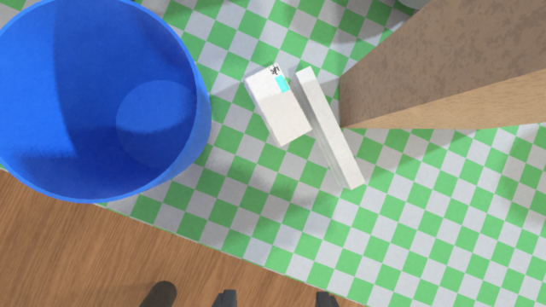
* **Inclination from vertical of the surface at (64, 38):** 1°
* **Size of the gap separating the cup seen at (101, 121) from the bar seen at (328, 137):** 5.9 cm
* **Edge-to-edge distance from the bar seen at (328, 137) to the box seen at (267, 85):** 0.4 cm
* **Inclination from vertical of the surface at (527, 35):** 0°
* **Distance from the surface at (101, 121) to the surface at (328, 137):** 14.7 cm
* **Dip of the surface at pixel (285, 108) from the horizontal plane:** 0°
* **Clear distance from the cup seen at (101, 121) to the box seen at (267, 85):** 2.8 cm
